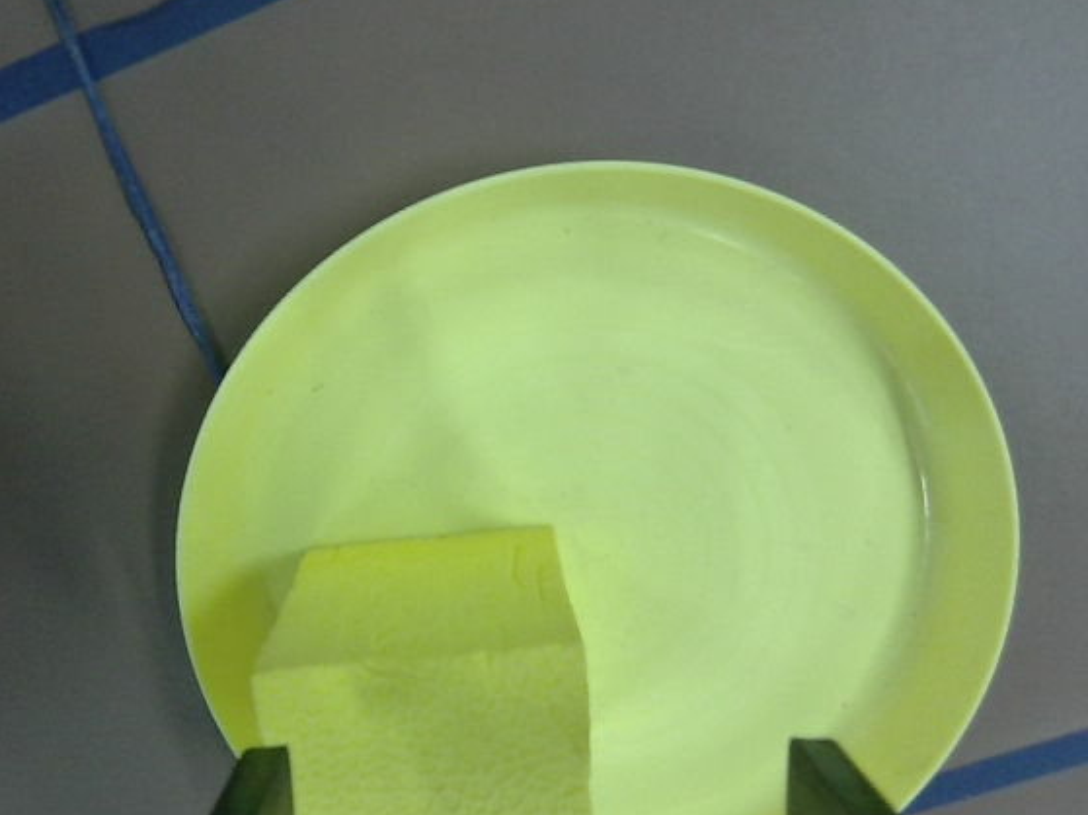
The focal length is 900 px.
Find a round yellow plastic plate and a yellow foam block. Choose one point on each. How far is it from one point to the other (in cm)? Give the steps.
Round yellow plastic plate: pixel (777, 482), depth ≈ 22.7 cm
Yellow foam block: pixel (435, 757), depth ≈ 18.2 cm
Difference across the image ≈ 10.0 cm
Depth difference = 22.7 − 18.2 = 4.5 cm
Straight-line distance = √(difference across the image² + depth difference²) = √(10.0² + 4.5²) = 11.0 cm
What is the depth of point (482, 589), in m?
0.203
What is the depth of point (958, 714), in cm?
23.3
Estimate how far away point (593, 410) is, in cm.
22.3
